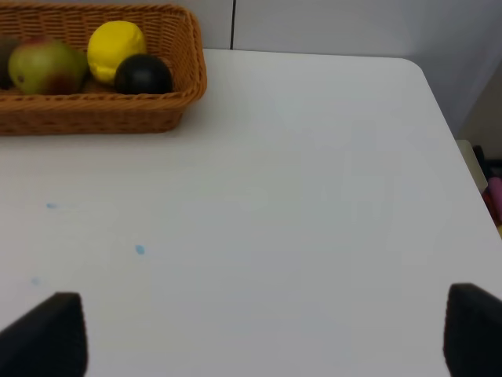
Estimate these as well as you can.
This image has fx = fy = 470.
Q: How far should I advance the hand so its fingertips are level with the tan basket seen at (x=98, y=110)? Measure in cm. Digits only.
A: 37.5
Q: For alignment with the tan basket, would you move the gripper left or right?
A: left
